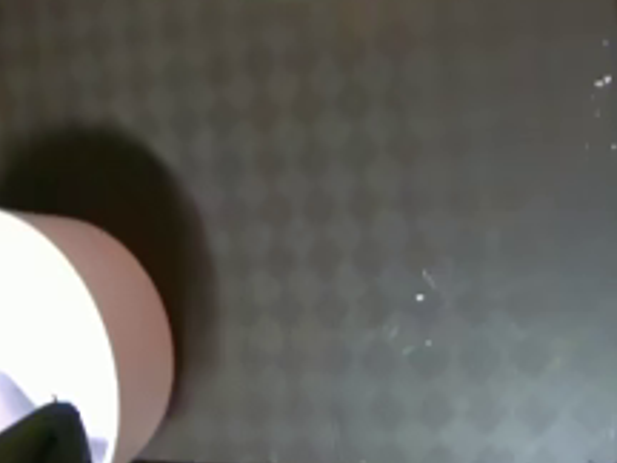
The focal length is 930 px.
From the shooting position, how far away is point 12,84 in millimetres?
386

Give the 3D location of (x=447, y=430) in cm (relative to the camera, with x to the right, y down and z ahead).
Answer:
(4.7, 6.5, 31.0)

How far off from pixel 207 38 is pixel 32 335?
143mm

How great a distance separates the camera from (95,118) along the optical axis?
36.7 cm

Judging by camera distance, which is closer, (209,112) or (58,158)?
(209,112)

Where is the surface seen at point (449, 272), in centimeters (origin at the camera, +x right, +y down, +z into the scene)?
(4.6, 1.3, 30.1)

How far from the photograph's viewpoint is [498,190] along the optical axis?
28.7cm

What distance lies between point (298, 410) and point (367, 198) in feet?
0.268

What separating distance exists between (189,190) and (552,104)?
0.462ft

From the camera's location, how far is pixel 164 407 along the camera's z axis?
0.354 m

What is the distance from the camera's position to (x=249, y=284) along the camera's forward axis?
0.342m

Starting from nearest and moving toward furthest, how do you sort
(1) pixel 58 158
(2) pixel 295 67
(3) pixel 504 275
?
1. (3) pixel 504 275
2. (2) pixel 295 67
3. (1) pixel 58 158

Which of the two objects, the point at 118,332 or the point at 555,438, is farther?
the point at 118,332

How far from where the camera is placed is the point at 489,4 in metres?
0.280

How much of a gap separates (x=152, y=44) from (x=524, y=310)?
16.7 centimetres

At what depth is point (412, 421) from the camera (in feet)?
1.036

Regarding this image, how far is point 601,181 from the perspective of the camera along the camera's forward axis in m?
0.270

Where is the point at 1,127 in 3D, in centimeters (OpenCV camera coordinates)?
(-12.4, -4.3, 39.2)

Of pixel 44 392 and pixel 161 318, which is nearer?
pixel 161 318

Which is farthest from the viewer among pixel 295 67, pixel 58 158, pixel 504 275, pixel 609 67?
pixel 58 158

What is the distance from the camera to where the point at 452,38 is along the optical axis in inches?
11.33

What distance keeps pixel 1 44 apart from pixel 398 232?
18.9cm

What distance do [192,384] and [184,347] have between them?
0.047ft
